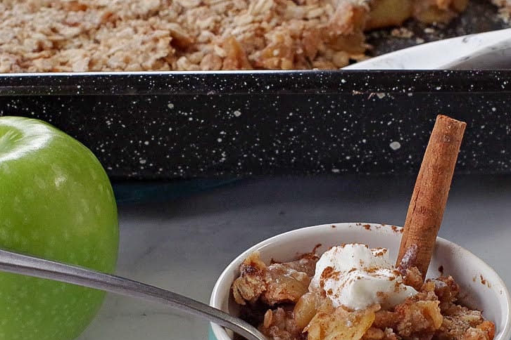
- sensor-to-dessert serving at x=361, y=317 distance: 39.9 cm
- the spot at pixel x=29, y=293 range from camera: 43.6 cm
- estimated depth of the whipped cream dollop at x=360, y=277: 40.4 cm
